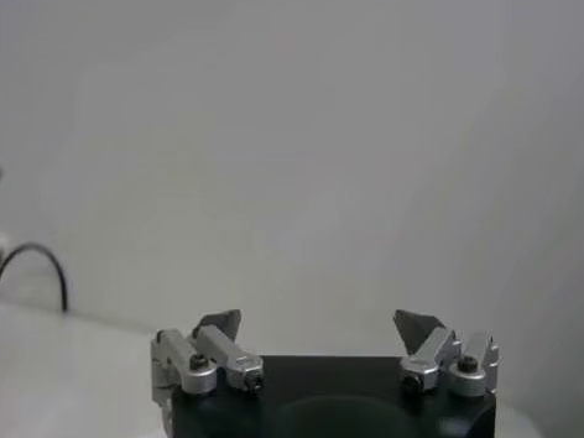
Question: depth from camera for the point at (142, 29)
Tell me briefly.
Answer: Around 51.3 cm.

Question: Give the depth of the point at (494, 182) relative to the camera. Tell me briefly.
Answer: Close to 47.2 cm.

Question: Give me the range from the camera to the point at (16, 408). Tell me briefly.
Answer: 37.9 cm from the camera.

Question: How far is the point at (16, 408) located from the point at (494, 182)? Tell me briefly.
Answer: Roughly 55.1 cm.

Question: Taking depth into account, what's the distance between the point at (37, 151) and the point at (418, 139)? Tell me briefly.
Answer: About 50.7 cm.

